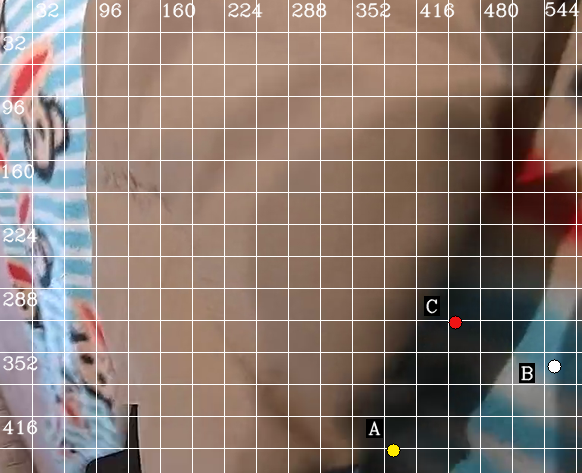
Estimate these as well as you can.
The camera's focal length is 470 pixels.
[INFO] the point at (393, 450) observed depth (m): 0.104
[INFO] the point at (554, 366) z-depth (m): 0.076
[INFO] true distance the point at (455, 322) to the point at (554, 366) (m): 0.023
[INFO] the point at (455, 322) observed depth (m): 0.090
